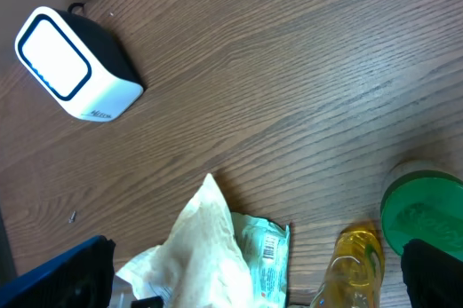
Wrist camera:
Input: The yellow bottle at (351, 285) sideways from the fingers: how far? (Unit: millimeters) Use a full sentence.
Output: The sideways correction needed to align the end effector with the yellow bottle at (351, 285) is 64mm to the right.
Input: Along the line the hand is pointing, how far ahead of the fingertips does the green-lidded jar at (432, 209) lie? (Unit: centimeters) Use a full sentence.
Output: The approach-axis offset between the TCP and the green-lidded jar at (432, 209) is 8.6cm.
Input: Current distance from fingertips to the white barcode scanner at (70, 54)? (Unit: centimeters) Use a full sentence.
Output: The straight-line distance between the gripper tips and the white barcode scanner at (70, 54) is 35.1cm.
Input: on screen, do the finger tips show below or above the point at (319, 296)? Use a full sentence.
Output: The finger tips appear above the point at (319, 296) in the photo.
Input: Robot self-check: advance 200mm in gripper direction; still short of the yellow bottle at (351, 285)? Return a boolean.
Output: false
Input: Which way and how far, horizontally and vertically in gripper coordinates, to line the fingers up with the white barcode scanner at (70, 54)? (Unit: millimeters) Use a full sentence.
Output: It's 225mm to the left and 32mm up in the gripper's frame.
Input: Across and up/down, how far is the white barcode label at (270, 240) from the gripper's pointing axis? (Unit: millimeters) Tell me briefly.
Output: Move 5mm to the right and 150mm down.
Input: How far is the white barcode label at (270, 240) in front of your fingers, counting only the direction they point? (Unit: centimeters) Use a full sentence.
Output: The fingertips would draw level with the white barcode label at (270, 240) after a forward move of 16.9cm.
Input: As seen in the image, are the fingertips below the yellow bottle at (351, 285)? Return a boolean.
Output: False.
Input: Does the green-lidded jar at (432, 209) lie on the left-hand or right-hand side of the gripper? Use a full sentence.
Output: Relative to my fingers, the green-lidded jar at (432, 209) is on my right.
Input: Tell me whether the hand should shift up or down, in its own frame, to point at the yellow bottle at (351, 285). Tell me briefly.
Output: Move the gripper down.
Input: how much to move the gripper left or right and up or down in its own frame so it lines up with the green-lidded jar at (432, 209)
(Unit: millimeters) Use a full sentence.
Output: It's 111mm to the right and 46mm down in the gripper's frame.
